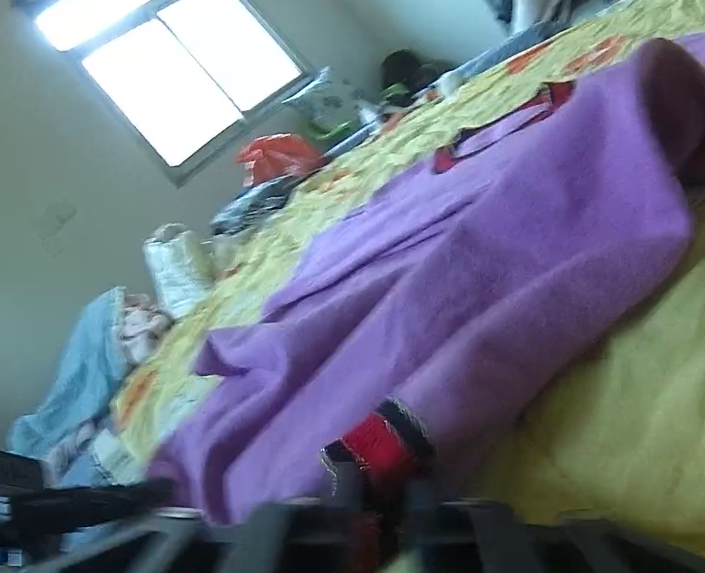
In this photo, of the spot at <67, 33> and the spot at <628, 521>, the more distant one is the spot at <67, 33>.
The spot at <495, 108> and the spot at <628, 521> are 0.6 metres apart.
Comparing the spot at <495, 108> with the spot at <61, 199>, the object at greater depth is the spot at <61, 199>.
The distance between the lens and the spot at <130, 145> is 2.5 metres.
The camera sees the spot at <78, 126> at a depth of 2.3 metres.
